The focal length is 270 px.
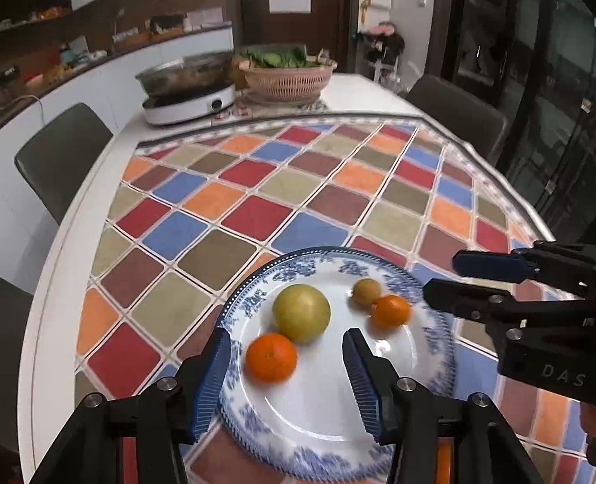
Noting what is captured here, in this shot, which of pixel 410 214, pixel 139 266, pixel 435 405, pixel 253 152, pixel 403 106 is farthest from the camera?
pixel 403 106

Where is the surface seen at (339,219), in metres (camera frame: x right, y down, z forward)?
(0.051, -0.028, 0.323)

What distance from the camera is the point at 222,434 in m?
0.161

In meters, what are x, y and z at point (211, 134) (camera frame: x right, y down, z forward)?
(-0.174, -0.226, 0.496)

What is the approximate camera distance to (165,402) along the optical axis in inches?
2.28

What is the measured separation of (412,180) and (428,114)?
44.7cm

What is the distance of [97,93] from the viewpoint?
1.067 metres

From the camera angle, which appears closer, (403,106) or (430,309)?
(430,309)

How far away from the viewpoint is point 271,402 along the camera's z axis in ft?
0.585

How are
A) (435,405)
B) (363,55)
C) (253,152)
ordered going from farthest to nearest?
(363,55)
(253,152)
(435,405)

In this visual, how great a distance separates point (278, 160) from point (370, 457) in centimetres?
40.6

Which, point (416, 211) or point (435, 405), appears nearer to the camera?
point (435, 405)

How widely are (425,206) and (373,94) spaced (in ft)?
1.895

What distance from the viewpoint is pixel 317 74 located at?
1.705ft

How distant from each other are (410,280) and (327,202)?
151 mm

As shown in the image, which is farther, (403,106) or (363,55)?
(363,55)

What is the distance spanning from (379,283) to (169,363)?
0.680 ft

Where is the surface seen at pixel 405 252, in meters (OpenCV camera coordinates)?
(0.125, 0.011, 0.290)

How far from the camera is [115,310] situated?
0.755ft

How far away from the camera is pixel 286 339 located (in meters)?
0.192

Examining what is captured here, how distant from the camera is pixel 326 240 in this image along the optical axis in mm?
299

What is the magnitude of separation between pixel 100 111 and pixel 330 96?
1402 millimetres

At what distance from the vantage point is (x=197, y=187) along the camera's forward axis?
1.208ft
